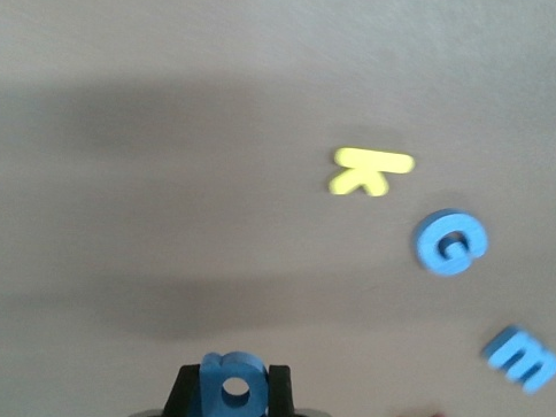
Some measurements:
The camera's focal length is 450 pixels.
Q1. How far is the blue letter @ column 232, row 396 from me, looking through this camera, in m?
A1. 0.161

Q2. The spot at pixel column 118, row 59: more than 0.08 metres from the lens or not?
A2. yes

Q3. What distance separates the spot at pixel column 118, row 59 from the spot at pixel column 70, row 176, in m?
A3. 0.060

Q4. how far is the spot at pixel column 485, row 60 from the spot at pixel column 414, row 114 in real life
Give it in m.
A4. 0.037

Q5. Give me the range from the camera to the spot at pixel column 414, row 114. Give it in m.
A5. 0.205

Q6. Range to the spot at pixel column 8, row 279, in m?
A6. 0.224

